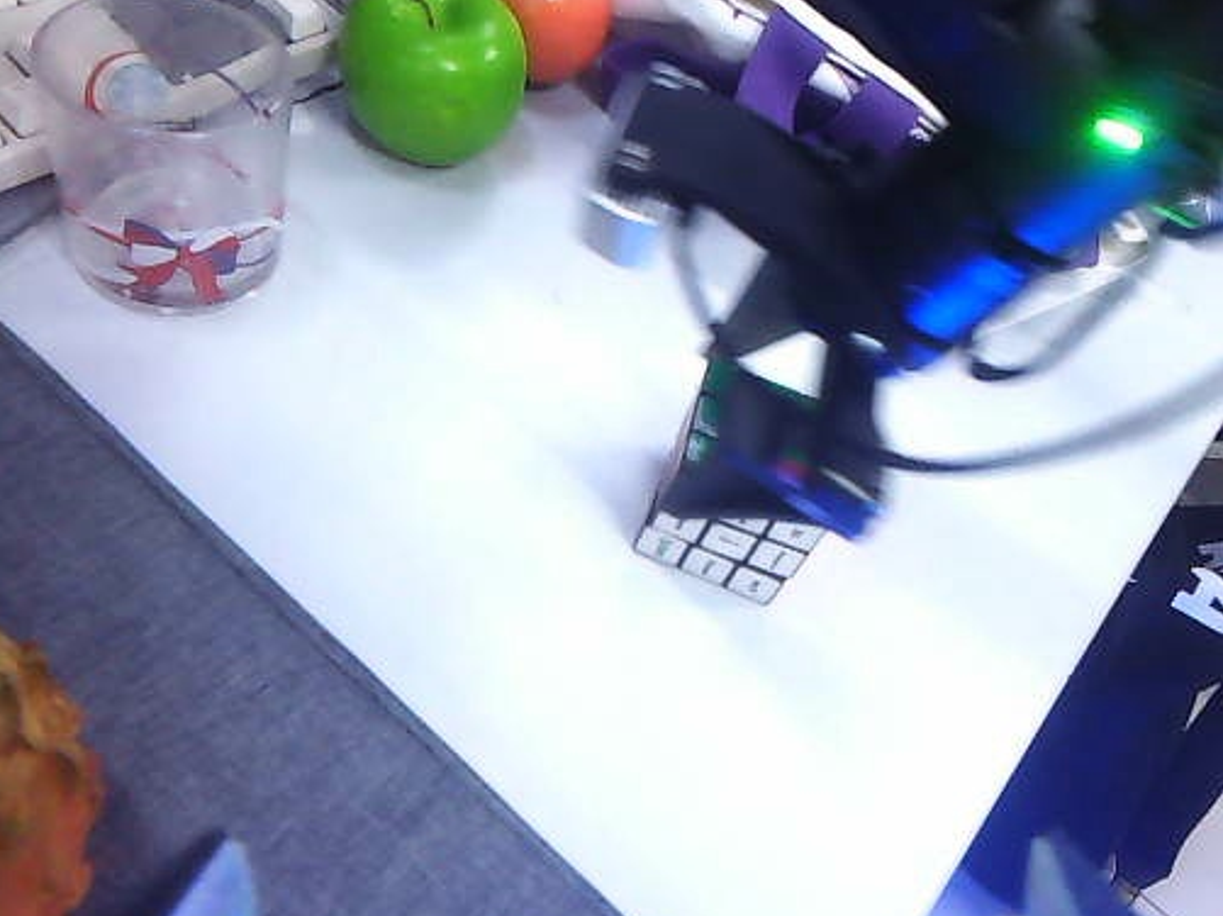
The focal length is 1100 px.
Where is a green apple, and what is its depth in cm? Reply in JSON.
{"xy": [434, 62], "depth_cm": 46.3}
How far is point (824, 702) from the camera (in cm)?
40.5
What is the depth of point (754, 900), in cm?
35.3
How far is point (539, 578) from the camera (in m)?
0.40
